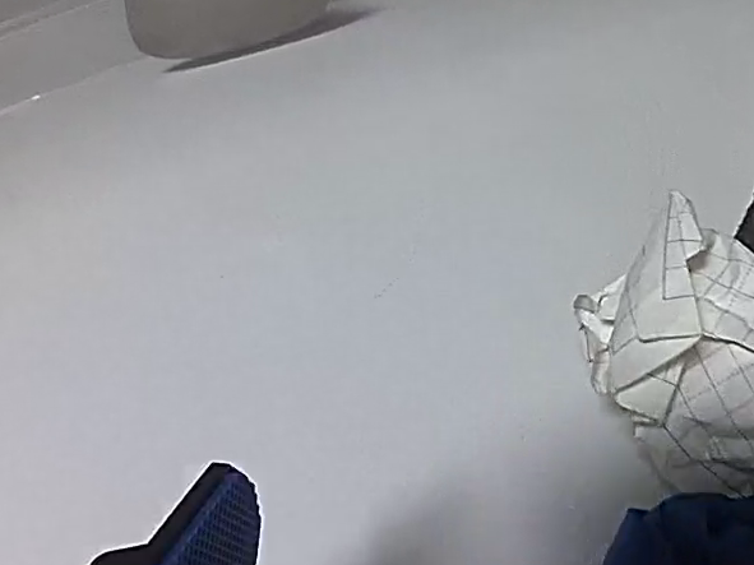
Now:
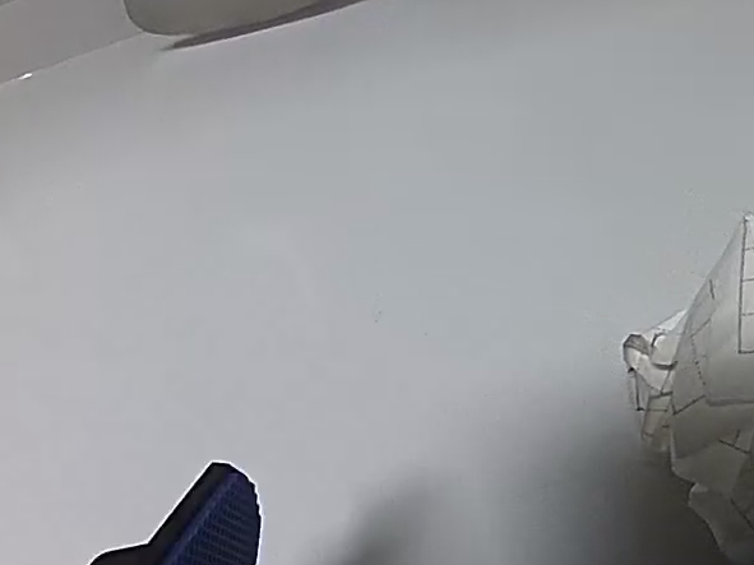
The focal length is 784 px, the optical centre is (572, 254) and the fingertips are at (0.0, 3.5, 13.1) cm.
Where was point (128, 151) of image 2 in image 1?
[136, 163]
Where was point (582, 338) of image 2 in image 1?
[541, 308]
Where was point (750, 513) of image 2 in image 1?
[684, 441]
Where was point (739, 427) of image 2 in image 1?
[667, 364]
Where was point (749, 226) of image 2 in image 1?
[674, 199]
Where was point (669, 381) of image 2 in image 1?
[614, 334]
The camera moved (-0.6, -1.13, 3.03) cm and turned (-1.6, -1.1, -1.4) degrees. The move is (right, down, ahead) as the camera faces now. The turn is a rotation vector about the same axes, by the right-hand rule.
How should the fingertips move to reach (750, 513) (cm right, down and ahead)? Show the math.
Match in image 1: (684, 441)
Lens distortion: too large to triangulate
Depth ~ 13.6 cm
Right of the camera ~ 3.3 cm
Down from the camera ~ 4.8 cm
Offset = (right, down, depth) - fingertips = (3.3, 4.8, 13.6) - (0.0, 3.5, 13.1) = (3.3, 1.3, 0.5) cm
Between the fingers? maybe
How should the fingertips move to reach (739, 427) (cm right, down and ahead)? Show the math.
Match in image 1: (667, 364)
Lens distortion: small
Corrected for the turn = (667, 364) rotated by (1.6, 1.1, 1.4) degrees = (679, 344)
Disparity in y = 344 - 427 = -83 px
Pixels from centre = 344 - 254 = 90 px
Depth = (focal length * move down - pixels from centre * move ahead) / disparity = (784 * (-1.13) - 90 * 3.03) / (-83) = (-885.92 - 272.7) / (-83) = -1158.62 / (-83) = 14.0 cm
Right of the camera ~ 3.1 cm
Down from the camera ~ 3.2 cm
Offset = (right, down, depth) - fingertips = (3.1, 3.2, 14.0) - (0.0, 3.5, 13.1) = (3.1, -0.3, 0.9) cm
Between the fingers? maybe
